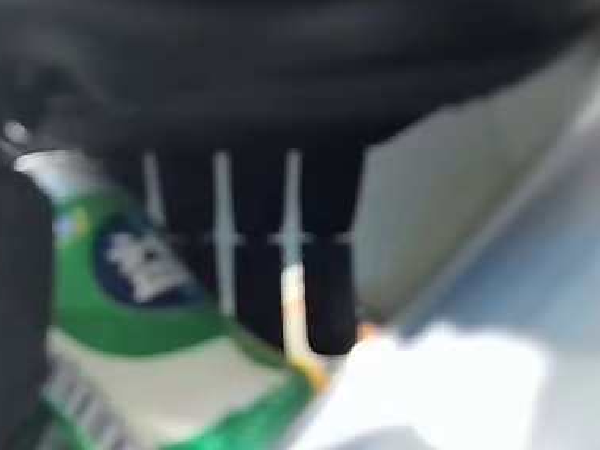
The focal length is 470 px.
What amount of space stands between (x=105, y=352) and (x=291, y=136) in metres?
0.055

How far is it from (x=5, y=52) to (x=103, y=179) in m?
0.048

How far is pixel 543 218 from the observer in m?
0.065

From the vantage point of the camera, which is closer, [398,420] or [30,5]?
[30,5]

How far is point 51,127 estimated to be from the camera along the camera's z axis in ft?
0.221

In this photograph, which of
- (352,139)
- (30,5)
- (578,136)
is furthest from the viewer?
(352,139)

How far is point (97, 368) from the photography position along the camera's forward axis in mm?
71

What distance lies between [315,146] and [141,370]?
0.057 meters

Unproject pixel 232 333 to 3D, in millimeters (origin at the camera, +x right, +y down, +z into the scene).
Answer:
(-12, 19, 80)

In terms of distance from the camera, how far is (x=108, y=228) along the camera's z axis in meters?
0.084

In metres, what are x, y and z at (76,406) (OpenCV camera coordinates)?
(-0.034, 0.028, 0.068)

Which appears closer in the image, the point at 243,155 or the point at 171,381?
the point at 171,381

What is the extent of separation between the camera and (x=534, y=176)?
6.9cm

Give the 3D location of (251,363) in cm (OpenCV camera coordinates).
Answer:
(-0.8, 2.3, 7.8)

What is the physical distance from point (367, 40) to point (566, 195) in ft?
0.109

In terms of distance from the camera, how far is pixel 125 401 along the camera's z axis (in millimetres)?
70

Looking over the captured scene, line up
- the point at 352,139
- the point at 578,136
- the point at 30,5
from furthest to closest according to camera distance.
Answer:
the point at 352,139 > the point at 578,136 > the point at 30,5

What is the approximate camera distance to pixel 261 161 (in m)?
0.108

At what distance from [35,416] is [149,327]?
0.81 inches

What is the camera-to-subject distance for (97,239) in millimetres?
81

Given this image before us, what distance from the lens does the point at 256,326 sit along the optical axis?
0.361ft

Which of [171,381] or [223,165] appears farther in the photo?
[223,165]

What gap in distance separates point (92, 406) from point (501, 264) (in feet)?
0.203
